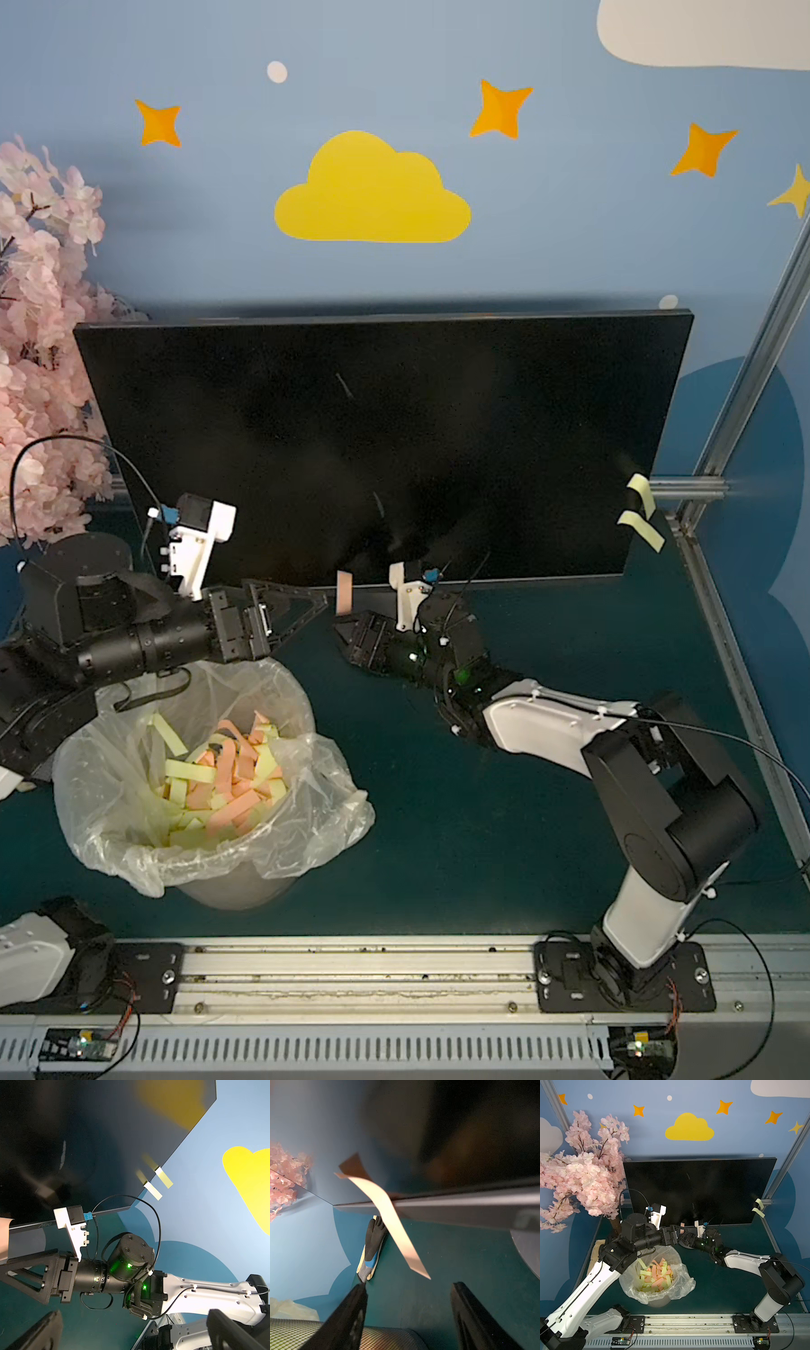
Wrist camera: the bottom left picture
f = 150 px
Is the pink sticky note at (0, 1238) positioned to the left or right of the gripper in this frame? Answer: left
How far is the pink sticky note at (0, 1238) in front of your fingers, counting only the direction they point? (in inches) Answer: 4.7 in
